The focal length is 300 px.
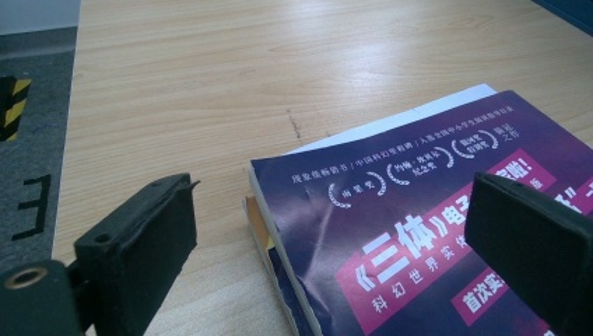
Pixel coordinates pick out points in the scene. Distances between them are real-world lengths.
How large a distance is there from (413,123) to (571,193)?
0.083 metres

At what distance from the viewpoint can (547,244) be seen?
6.7cm

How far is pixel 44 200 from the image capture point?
841mm

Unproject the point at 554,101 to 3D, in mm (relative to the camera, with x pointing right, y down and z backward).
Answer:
(211, -54, -246)

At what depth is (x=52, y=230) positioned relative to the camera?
0.792 metres

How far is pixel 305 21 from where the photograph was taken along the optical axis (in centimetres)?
30.6

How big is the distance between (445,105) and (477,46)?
0.132 m

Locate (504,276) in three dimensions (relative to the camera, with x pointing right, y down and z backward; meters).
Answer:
(0.056, 0.029, -0.081)

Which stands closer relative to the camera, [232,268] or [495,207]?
[495,207]

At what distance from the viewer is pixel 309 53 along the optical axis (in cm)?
27.2

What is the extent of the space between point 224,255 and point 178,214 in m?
0.083

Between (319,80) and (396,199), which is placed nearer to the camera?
(396,199)

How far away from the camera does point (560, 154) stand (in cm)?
16.6

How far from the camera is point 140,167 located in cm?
19.0

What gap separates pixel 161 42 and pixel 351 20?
0.188 metres

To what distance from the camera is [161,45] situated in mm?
271

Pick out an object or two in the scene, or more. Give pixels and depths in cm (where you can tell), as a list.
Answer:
- purple book [434,238]: 13.2 cm
- white sheet [446,101]

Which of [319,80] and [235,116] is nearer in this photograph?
[235,116]
